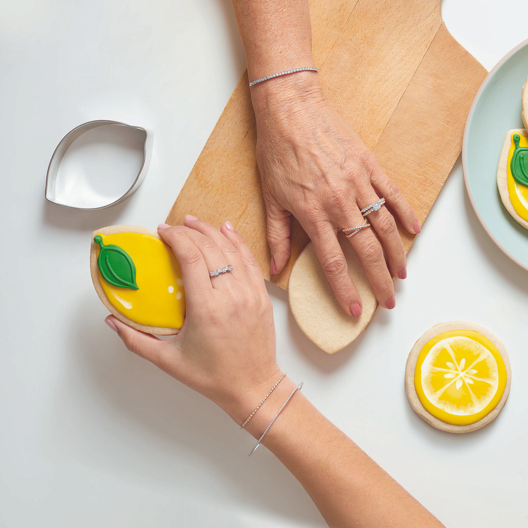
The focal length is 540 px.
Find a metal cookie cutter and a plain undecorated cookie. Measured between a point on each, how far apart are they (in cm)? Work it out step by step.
Metal cookie cutter: at (79, 189), depth: about 43.6 cm
Plain undecorated cookie: at (324, 302), depth: about 41.7 cm
Gap across the image: about 21.7 cm
Depth gap = 43.6 - 41.7 = 1.9 cm
Distance = sqrt(gap across the image^2 + depth gap^2) = sqrt(21.7^2 + 1.9^2) = 21.8 cm
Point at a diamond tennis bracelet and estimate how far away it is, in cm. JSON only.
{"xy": [284, 73], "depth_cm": 39.3}
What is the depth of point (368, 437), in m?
0.44
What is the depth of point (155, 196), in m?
0.44
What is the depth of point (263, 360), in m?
0.39
